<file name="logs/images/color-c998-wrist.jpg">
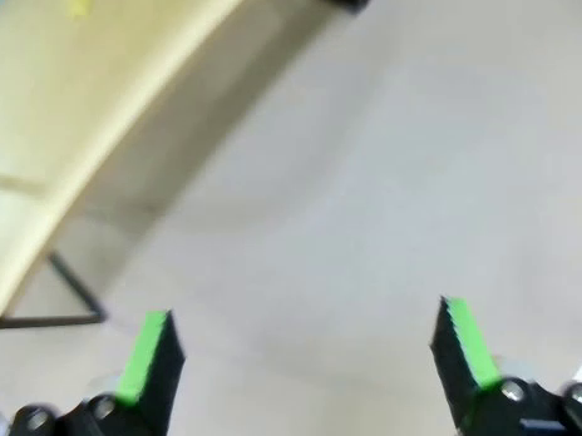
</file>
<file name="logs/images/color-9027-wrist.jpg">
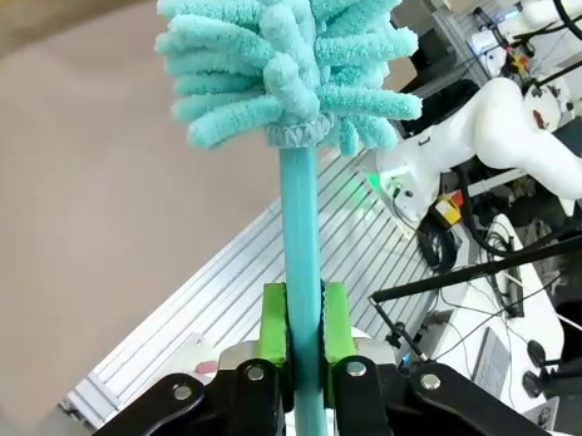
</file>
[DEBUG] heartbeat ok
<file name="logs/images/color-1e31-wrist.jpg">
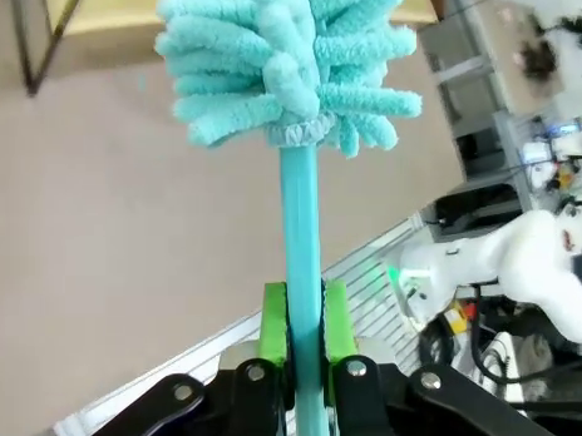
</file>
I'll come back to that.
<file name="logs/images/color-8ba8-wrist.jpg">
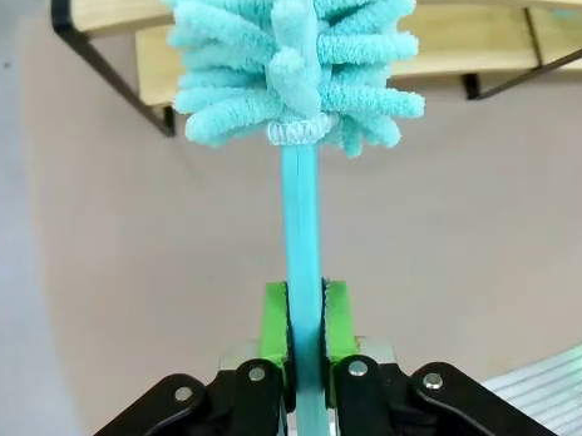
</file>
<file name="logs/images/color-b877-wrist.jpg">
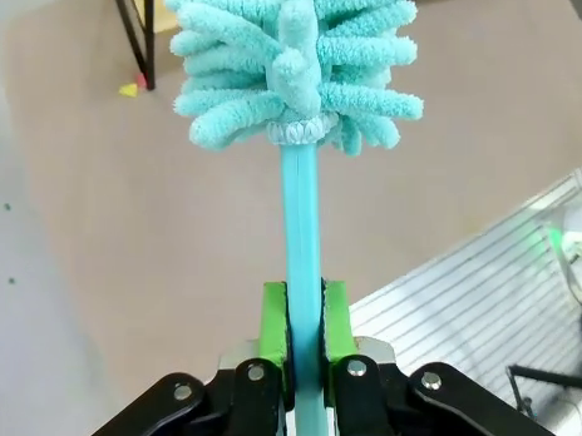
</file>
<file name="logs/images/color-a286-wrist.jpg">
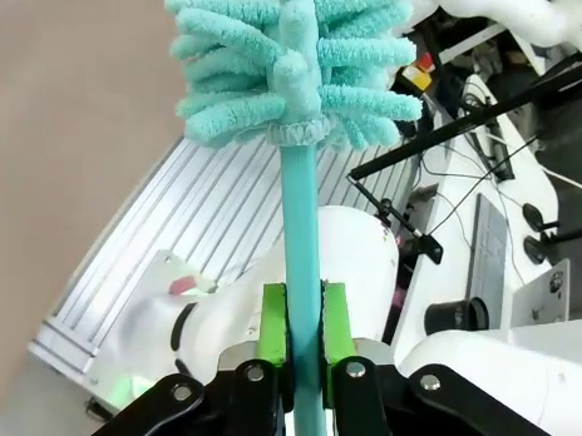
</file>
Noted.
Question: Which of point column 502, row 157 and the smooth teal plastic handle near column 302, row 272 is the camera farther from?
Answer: Point column 502, row 157

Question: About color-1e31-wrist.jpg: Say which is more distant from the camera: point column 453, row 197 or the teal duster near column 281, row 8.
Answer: Point column 453, row 197

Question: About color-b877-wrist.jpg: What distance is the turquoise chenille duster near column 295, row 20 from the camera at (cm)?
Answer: 9.4 cm

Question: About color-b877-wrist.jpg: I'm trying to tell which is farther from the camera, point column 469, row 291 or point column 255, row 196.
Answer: Point column 469, row 291

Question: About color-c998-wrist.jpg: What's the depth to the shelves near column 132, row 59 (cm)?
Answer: 26.9 cm

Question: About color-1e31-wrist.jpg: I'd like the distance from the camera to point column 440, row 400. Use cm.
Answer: 9.5 cm

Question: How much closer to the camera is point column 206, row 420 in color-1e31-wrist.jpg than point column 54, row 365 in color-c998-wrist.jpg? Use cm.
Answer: 32.2 cm

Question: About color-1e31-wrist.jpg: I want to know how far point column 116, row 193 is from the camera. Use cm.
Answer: 58.9 cm

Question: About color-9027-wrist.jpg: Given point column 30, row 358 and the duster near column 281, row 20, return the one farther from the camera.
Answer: Point column 30, row 358

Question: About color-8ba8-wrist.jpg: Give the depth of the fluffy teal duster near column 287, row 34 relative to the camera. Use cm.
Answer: 9.9 cm

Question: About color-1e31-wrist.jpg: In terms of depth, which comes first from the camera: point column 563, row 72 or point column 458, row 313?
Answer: Point column 458, row 313

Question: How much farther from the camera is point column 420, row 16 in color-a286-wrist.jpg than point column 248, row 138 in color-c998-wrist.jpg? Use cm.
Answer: 47.2 cm

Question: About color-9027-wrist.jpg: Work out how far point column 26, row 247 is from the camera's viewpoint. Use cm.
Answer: 49.9 cm

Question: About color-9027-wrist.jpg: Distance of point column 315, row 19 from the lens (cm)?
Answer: 10.4 cm

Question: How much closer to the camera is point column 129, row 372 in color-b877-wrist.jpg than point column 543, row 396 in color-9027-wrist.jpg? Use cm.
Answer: 68.1 cm

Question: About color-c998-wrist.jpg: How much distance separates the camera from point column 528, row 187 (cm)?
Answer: 38.8 cm

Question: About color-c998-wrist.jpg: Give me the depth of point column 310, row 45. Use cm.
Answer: 43.0 cm

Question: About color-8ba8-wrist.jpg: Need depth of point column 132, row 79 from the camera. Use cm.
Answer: 52.5 cm

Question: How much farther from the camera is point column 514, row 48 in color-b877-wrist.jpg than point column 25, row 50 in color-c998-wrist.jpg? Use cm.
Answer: 51.8 cm

